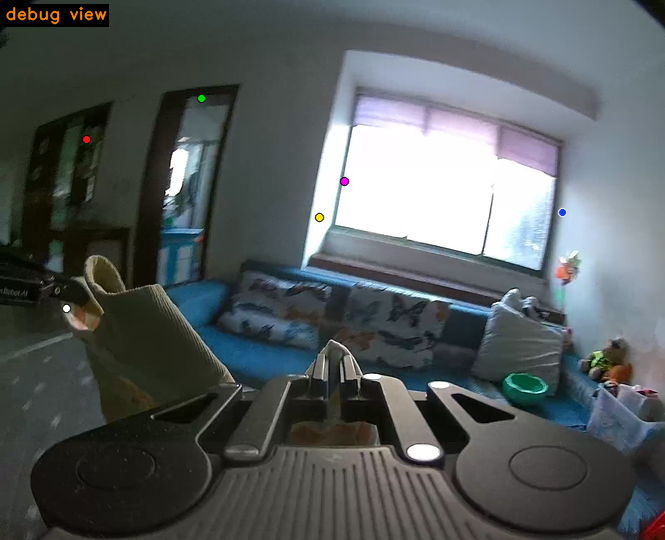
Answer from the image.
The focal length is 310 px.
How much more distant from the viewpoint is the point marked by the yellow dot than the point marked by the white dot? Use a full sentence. Relative to the point marked by the white dot, the point marked by the yellow dot is further back by 2.16m.
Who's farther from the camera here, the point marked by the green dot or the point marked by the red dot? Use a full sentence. Of the point marked by the green dot and the point marked by the red dot, the one sitting further away is the point marked by the red dot.
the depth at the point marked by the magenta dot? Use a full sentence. The depth at the point marked by the magenta dot is 2.74m.
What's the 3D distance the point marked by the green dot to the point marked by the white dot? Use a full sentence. Measured point to point, the point marked by the green dot and the point marked by the white dot are 2.76m apart.
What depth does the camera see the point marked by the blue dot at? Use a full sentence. The camera sees the point marked by the blue dot at a depth of 2.18m.
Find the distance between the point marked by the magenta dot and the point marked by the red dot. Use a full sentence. From the point marked by the magenta dot to the point marked by the red dot it is 3.19m.
